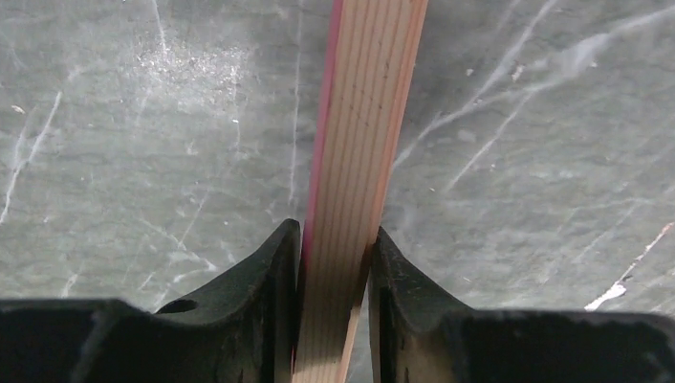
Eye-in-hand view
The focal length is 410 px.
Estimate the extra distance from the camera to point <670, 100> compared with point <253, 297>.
Approx. 9.3 centimetres
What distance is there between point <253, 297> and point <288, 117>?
Approx. 9.8 centimetres
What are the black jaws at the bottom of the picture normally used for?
They are used for gripping and holding objects.
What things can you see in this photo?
A striped strip, black gripper jaws, a grey marbled surface
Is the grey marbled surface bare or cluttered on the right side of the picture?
Bare
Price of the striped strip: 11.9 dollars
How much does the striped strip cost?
11.9 dollars
